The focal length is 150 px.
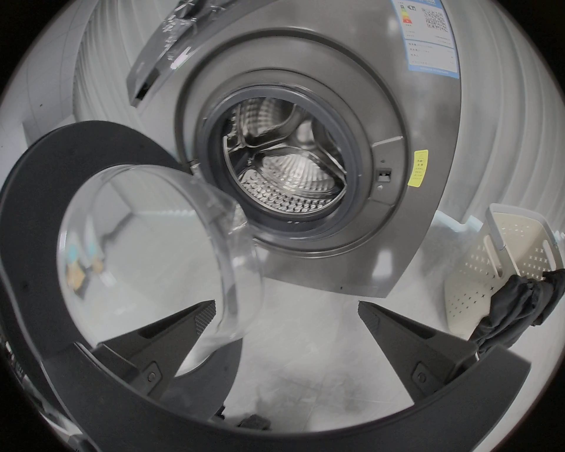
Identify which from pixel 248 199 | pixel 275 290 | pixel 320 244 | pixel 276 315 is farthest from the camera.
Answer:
pixel 275 290

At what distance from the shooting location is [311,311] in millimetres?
518

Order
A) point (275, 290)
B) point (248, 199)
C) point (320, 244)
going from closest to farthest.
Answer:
point (320, 244) < point (248, 199) < point (275, 290)

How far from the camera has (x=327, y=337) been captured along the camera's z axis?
43.5 centimetres

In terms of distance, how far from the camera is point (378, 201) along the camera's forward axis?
0.745 ft

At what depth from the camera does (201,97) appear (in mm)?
191

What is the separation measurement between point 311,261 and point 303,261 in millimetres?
27

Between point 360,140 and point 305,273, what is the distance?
42.0 cm

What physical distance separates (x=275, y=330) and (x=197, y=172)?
568 millimetres

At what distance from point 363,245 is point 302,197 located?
10.27 inches

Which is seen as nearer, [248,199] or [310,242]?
[310,242]

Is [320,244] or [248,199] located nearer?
[320,244]

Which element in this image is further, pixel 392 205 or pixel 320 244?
pixel 320 244

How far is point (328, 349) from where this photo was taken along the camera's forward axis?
0.40 m

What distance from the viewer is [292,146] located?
0.47m

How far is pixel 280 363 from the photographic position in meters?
0.41

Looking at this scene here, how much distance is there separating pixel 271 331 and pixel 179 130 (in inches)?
26.24

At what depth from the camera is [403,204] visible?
8.07 inches

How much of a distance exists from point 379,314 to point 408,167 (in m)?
0.20

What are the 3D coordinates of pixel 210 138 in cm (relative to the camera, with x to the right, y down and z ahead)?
(-13.7, -16.6, 25.3)

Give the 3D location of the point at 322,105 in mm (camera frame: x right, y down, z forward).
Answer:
(49, -147, 156)

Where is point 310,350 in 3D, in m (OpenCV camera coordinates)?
(0.090, 0.417, 0.418)

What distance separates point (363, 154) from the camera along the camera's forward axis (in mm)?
187
